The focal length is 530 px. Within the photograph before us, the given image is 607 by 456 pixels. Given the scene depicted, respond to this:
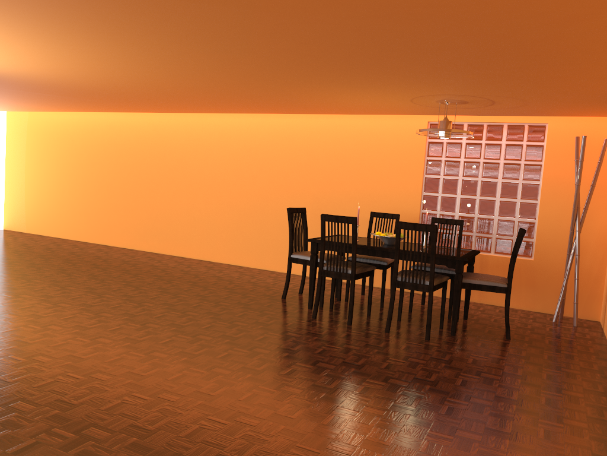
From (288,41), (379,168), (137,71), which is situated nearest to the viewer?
(288,41)

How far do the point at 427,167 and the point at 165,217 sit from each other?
3335 millimetres

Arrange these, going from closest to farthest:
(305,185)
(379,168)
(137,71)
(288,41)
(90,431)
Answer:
(90,431) → (288,41) → (137,71) → (379,168) → (305,185)

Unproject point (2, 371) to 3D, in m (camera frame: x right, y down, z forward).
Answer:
(-1.46, 0.69, 2.55)

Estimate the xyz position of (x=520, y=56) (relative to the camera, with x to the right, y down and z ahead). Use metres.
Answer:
(1.08, -0.85, 2.61)

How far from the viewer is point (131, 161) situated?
22.5 feet

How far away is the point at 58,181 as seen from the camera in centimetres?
747

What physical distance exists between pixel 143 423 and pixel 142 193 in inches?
199

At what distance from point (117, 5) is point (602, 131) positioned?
161 inches

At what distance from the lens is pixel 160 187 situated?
21.9 ft

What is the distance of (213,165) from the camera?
6.31 m

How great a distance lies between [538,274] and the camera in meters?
4.82

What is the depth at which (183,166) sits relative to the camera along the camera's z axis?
21.3 feet

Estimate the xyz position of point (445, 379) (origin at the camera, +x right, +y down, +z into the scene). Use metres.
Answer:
(0.78, 0.83, 2.89)

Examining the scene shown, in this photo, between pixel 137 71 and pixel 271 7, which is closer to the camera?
pixel 271 7

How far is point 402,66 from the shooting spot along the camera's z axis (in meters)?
3.00

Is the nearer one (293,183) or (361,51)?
(361,51)

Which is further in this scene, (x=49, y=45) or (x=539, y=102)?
(x=539, y=102)

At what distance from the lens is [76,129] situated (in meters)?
7.27

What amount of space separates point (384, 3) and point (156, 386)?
1964 millimetres

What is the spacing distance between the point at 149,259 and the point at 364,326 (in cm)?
325

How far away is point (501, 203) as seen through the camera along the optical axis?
16.2 feet

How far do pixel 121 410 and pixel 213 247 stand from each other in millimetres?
4180
